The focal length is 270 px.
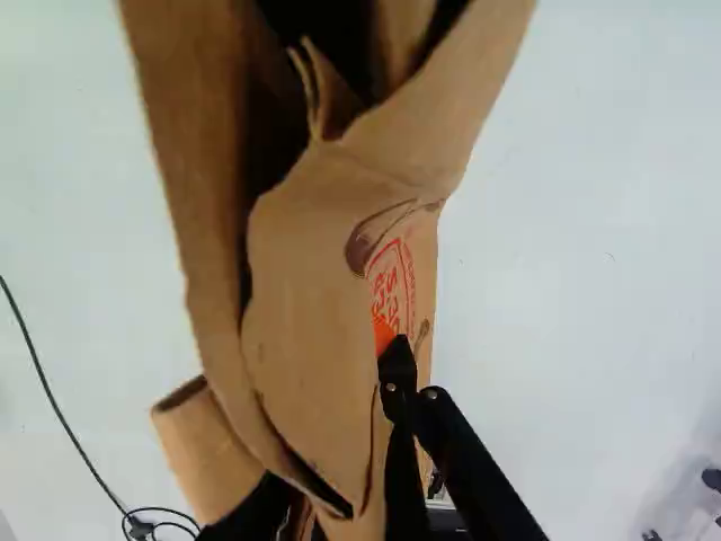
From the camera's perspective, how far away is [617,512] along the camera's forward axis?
1050mm

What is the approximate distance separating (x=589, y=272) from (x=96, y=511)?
208.1cm

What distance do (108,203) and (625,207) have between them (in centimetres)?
140.4

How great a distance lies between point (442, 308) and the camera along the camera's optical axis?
79.7cm

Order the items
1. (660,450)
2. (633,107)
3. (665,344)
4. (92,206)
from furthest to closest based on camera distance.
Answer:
(660,450)
(665,344)
(92,206)
(633,107)

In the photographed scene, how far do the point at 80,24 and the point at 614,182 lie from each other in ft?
4.56

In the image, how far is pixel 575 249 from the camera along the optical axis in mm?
745

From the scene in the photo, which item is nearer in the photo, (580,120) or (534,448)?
(580,120)

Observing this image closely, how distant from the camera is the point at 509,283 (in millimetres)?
777

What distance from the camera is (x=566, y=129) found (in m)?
0.66

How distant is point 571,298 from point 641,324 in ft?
0.83

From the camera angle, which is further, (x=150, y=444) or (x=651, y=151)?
(x=150, y=444)

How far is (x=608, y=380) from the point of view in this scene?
34.16 inches

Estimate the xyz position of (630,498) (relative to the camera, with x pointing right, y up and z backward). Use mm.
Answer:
(1045, -877, -1030)

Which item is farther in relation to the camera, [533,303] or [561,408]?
[561,408]

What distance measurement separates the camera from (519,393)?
0.88 m

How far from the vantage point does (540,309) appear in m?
0.80

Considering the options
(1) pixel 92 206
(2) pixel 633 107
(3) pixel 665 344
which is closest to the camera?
(2) pixel 633 107

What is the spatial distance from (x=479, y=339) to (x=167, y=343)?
0.98 meters

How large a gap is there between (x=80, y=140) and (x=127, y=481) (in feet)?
4.01

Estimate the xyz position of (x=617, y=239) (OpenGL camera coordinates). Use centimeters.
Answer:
(68.6, 11.6, -73.4)

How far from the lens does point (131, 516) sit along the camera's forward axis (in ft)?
3.54

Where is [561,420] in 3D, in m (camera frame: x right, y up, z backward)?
(0.657, -0.482, -0.914)
